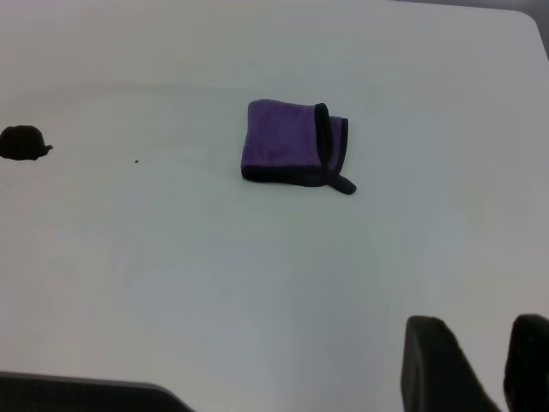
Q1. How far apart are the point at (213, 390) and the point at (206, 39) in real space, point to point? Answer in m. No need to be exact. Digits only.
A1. 0.46

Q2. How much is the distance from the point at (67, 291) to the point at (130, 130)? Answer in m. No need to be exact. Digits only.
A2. 0.21

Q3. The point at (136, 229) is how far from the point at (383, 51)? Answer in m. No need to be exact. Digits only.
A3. 0.40

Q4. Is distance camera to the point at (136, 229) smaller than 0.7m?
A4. yep

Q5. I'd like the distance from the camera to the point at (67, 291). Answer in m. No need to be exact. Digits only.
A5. 0.50

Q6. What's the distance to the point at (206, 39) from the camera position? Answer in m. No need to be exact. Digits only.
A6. 0.71

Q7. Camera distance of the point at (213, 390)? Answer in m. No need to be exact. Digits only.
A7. 0.46

